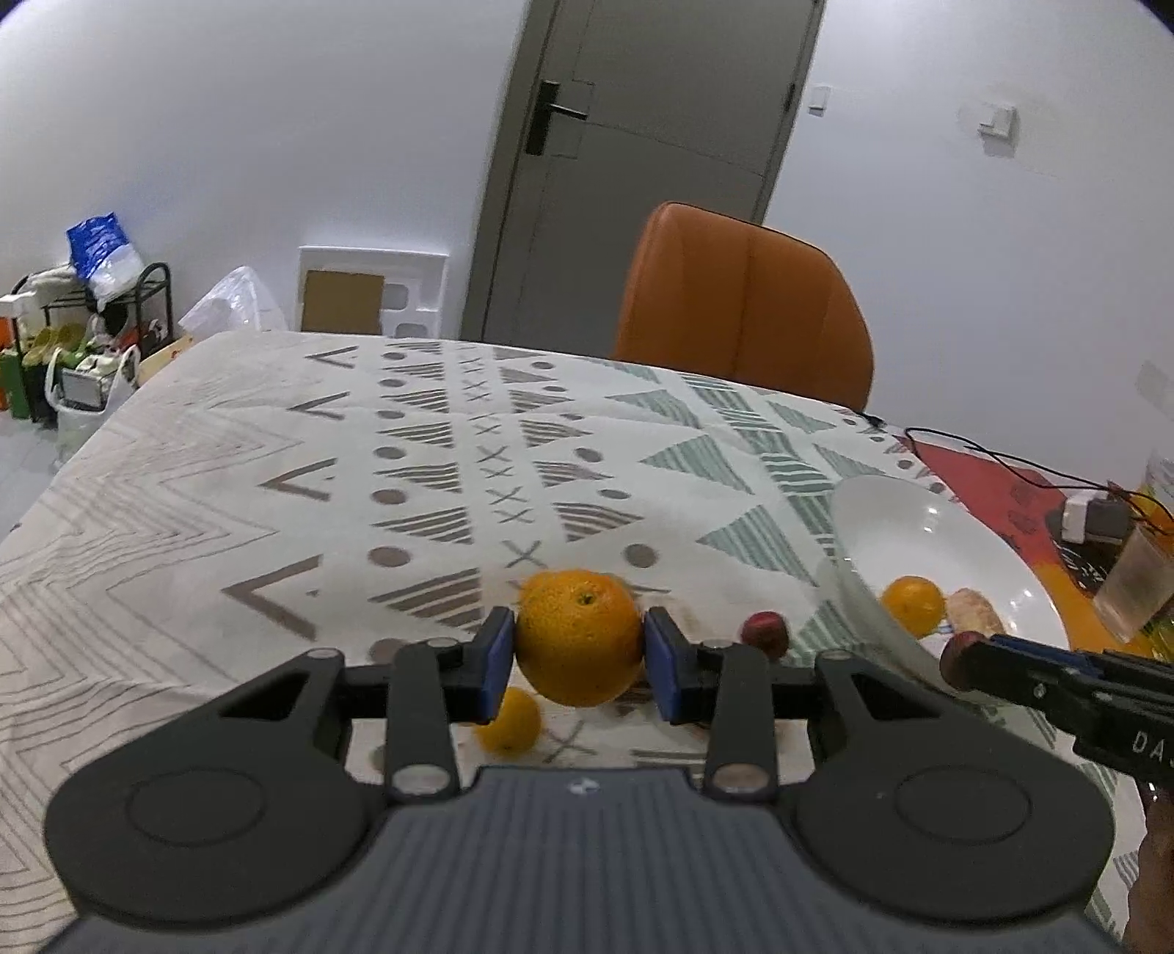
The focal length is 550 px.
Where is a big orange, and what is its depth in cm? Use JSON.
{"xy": [577, 637], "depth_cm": 13.0}
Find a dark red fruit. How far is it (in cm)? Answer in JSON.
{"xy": [764, 630], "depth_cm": 23.6}
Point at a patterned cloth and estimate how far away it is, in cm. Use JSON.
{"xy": [287, 492], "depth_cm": 25.7}
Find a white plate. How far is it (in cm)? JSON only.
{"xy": [894, 528], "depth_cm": 34.4}
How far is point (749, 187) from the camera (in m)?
1.517
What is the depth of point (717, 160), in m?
1.447
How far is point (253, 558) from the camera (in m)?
0.213
